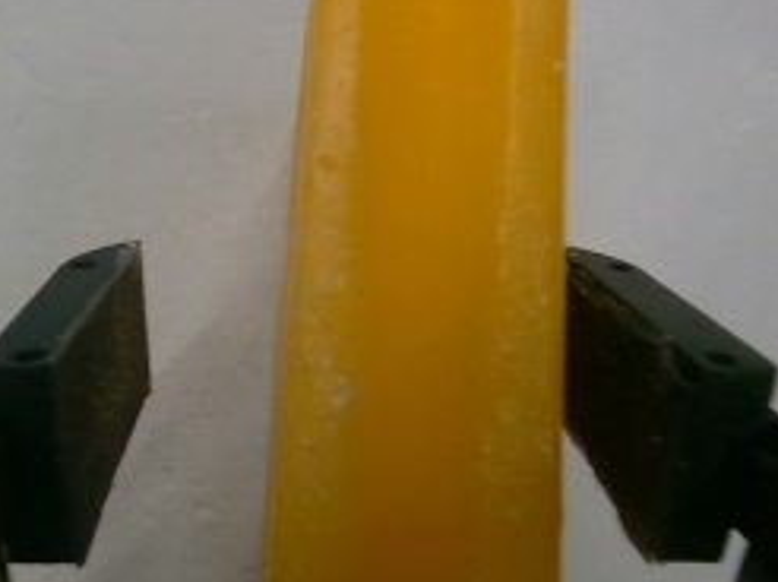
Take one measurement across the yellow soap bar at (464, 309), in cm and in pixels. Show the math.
Physical span ≈ 2.8 cm
Opposite edges: (287, 308), (562, 311)
Span in the image = √((562 − 287)² + (311 − 308)²) = 275 px
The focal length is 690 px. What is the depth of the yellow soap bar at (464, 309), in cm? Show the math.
Depth = focal length × physical span / span in the image = 690 × 2.8 / 275 = 7.0 cm
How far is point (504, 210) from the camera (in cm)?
7.1
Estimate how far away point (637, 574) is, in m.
0.132
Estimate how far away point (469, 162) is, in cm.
7.2
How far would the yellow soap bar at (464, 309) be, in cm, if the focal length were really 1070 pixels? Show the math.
Depth = focal length × physical span / span in the image = 1070 × 2.8 / 275 = 10.9 cm
